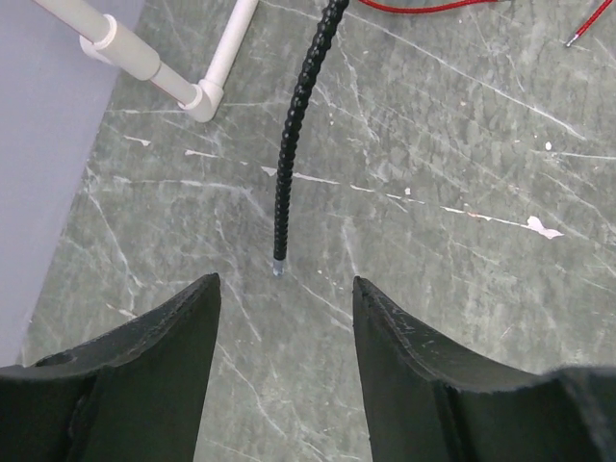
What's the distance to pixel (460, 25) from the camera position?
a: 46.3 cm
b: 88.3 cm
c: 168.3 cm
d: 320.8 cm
a: 46.3 cm
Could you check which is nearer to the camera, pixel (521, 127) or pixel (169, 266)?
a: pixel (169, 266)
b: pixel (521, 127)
b: pixel (521, 127)
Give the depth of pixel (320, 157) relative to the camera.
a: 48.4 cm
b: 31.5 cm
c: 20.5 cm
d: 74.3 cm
a: 48.4 cm
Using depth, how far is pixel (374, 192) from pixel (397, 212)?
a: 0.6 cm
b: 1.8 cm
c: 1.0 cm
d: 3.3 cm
d: 3.3 cm
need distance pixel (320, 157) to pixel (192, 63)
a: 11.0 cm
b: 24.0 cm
b: 24.0 cm
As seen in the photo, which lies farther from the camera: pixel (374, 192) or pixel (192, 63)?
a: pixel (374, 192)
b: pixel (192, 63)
b: pixel (192, 63)
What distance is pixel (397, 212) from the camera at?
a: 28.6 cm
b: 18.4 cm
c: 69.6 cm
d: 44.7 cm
d: 44.7 cm
